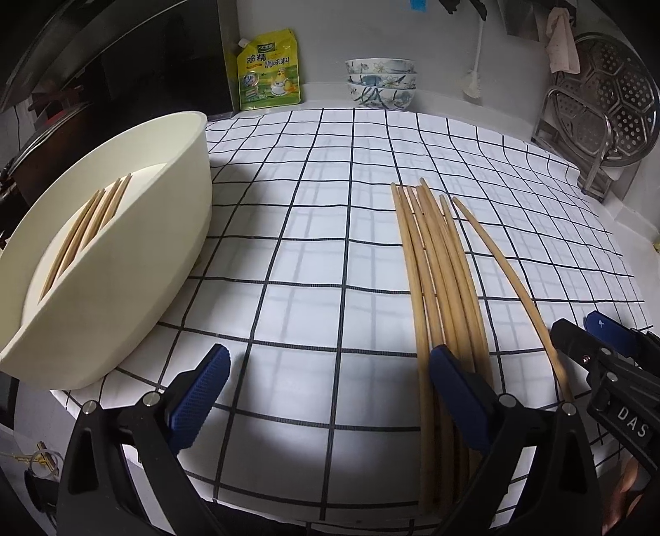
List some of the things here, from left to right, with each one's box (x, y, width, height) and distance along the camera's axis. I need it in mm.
patterned ceramic bowl: [345, 58, 70, 16]; 264 mm
patterned ceramic bowl: [348, 82, 67, 28]; 313 mm
patterned ceramic bowl: [348, 73, 69, 16]; 287 mm
wooden chopstick: [391, 184, 44, 328]; 87 mm
wooden chopstick: [406, 187, 49, 326]; 89 mm
white brush: [462, 17, 22, 82]; 335 mm

